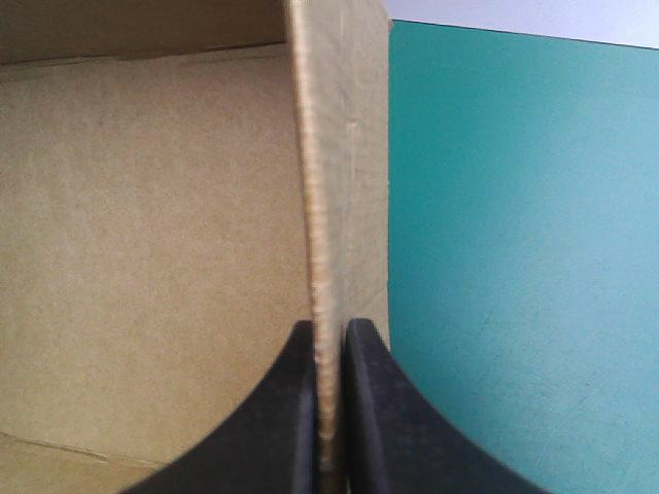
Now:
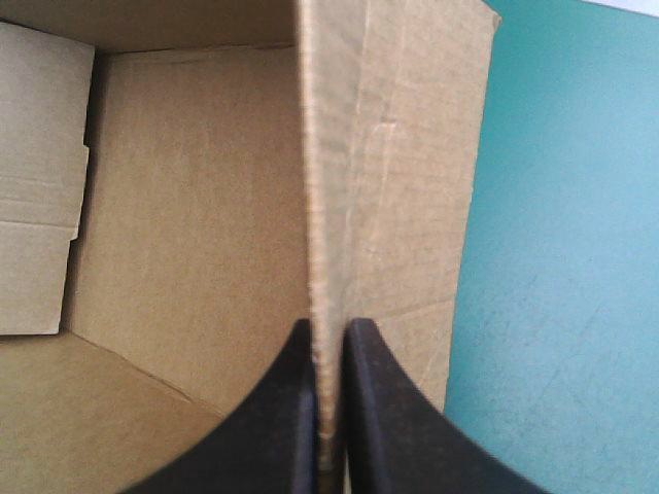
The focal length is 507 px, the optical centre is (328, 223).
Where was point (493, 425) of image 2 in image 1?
hidden
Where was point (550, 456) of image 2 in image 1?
hidden
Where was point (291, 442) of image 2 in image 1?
on the gripper
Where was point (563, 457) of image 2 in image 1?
hidden
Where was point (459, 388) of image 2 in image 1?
hidden
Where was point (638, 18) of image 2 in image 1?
[519, 41]
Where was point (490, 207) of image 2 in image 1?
[394, 226]
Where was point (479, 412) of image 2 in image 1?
hidden
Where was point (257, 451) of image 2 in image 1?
on the gripper
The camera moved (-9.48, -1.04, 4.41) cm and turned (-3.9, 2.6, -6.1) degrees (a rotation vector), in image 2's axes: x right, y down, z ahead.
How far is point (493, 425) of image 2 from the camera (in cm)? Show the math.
Same point in image 1: hidden, so can't triangulate
Depth by eye ~ 35.4 cm
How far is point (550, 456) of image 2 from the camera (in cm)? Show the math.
Same point in image 1: hidden, so can't triangulate
Depth by eye ~ 33.9 cm
